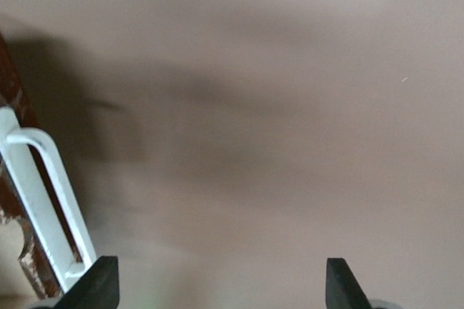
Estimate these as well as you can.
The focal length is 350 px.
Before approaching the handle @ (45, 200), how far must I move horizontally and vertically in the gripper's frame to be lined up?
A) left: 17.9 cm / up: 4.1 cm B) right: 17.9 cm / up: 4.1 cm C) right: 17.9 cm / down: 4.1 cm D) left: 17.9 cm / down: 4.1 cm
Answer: D) left: 17.9 cm / down: 4.1 cm
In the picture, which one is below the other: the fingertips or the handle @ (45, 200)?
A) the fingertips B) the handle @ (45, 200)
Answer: A) the fingertips
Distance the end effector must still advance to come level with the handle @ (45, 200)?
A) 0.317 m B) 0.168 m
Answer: B) 0.168 m
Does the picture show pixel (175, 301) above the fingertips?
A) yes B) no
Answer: B) no
